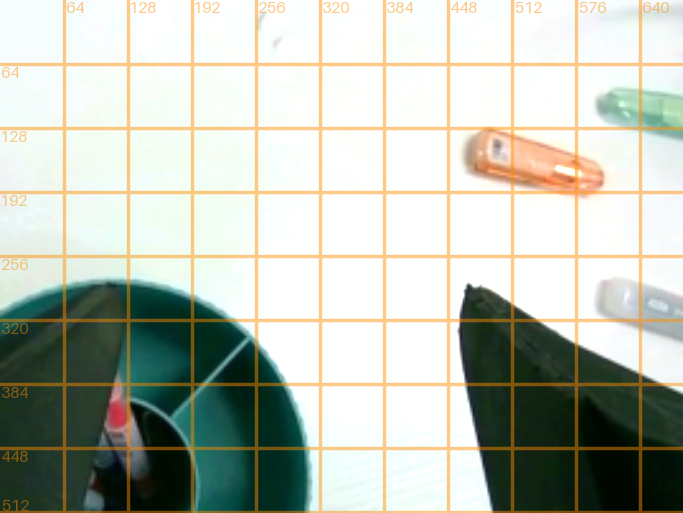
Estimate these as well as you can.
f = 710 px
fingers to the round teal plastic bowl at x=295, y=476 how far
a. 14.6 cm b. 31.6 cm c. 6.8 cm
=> a
